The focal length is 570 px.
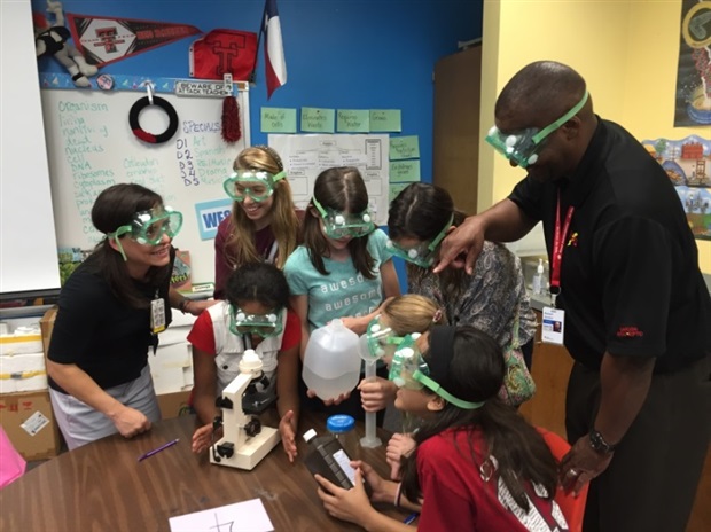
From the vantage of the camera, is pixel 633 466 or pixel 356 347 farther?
pixel 356 347

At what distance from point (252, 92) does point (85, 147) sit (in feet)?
3.63

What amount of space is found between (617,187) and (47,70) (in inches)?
128

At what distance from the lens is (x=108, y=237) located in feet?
6.05

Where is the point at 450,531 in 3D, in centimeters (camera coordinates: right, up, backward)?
(19, -54, -117)

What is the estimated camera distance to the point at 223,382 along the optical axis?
195cm

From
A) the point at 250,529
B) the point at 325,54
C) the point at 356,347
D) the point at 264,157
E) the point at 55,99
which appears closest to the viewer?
the point at 250,529

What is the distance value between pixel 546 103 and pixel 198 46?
2944 millimetres

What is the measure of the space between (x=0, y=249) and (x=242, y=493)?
2.48 metres

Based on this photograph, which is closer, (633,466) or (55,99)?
(633,466)

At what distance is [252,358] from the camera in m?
1.65

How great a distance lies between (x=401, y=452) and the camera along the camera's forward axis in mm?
1563

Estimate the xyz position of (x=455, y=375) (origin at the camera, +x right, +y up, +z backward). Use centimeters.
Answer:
(21, -23, -122)

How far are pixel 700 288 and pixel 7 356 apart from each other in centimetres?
314

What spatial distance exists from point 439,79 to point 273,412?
3.12 metres

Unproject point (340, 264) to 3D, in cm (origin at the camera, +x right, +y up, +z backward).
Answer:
(-6, 1, -216)

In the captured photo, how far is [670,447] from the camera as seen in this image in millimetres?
1477

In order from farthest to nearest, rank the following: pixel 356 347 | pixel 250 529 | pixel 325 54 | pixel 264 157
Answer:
pixel 325 54, pixel 264 157, pixel 356 347, pixel 250 529

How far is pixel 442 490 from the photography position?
3.83 feet

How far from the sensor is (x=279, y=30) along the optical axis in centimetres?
343

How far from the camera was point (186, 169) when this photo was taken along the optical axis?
372 cm

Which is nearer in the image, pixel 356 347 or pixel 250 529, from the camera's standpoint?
pixel 250 529

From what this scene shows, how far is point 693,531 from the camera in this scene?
95.7 inches
